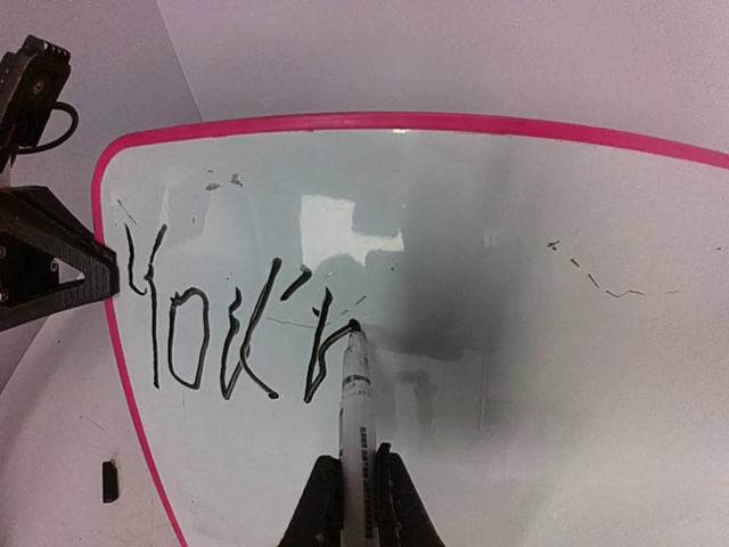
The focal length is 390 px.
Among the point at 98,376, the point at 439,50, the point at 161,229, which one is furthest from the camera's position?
the point at 439,50

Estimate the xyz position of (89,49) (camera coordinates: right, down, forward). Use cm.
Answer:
(-38.9, -33.1, 41.4)

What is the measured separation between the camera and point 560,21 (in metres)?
0.321

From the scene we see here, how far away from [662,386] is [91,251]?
0.250 metres

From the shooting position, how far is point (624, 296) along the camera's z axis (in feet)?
0.387

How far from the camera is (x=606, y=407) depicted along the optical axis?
129 mm

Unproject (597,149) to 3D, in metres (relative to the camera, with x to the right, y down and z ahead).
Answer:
(0.079, -0.042, 0.108)

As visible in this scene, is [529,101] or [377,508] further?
[529,101]

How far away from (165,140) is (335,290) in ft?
0.291

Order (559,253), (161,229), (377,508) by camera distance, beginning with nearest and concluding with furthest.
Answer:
(377,508), (559,253), (161,229)

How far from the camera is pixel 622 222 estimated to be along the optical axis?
0.112 meters

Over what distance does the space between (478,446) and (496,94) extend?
0.428 m

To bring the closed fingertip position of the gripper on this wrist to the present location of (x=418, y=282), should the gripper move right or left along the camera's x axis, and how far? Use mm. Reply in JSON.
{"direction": "right", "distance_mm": 19}

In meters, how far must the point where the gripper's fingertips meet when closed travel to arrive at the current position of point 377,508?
0.024

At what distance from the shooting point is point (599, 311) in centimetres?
12.1

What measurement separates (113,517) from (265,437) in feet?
0.903

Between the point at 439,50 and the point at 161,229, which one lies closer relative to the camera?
the point at 161,229

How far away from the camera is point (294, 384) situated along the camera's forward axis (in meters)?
0.151

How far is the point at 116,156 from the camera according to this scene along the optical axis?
14.1cm

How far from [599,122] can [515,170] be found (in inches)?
15.66

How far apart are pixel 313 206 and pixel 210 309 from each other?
2.38 inches

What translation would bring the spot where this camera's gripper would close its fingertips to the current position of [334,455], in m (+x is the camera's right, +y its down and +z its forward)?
(-0.012, 0.025, 0.063)

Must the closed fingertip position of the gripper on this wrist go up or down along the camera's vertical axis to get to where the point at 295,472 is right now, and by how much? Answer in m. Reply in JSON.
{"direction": "down", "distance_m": 0.039}

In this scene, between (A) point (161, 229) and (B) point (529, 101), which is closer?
(A) point (161, 229)

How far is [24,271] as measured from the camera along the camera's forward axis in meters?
0.151

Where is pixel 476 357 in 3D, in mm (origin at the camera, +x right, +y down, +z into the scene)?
(43, 29, 134)

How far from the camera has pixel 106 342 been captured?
40.5cm
